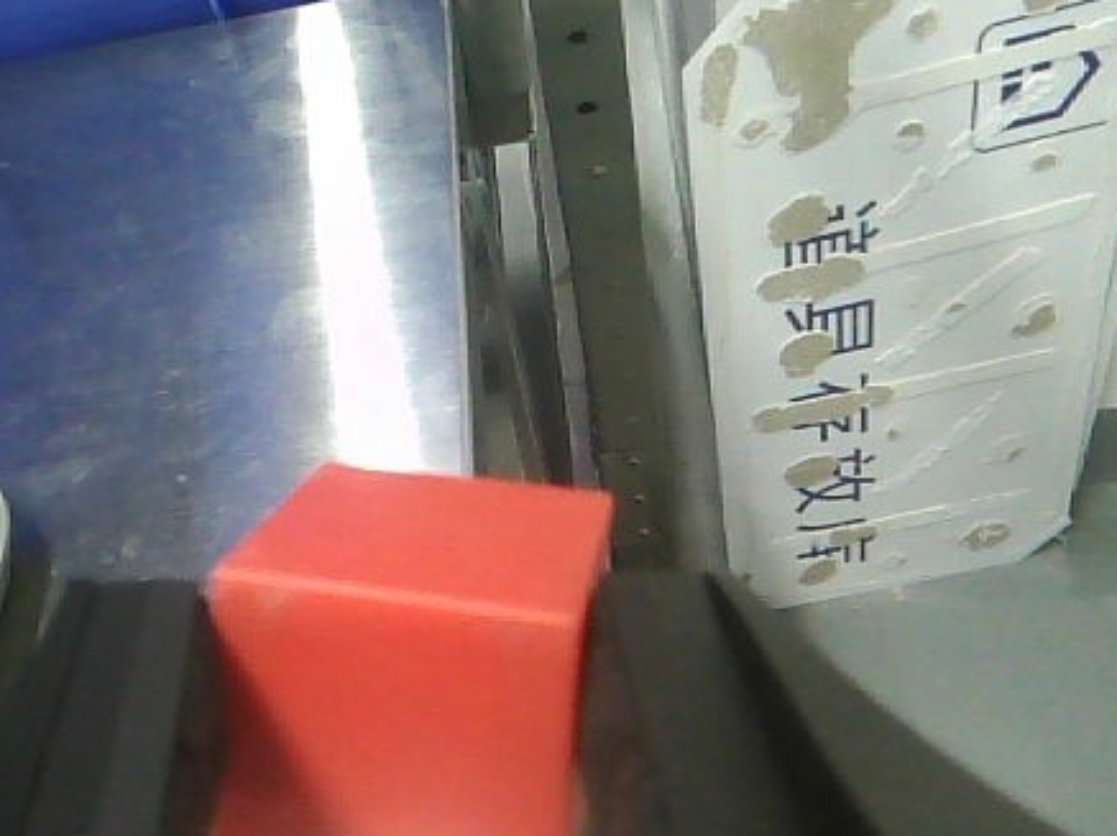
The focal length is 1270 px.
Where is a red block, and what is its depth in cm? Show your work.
Pixel: (402, 617)
Edges: (229, 689), (572, 726)
Span in the image = √((572 - 229)² + (726 - 689)²) = 345 px
Physical span ≈ 3.0 cm
Depth = focal length · physical span / span in the image = 1270 · 3.0 / 345 = 11.0 cm
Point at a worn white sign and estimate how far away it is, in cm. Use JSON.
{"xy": [929, 106], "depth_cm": 80.5}
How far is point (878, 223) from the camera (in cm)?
86.5
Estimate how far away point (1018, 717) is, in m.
1.071
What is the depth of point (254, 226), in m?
0.444
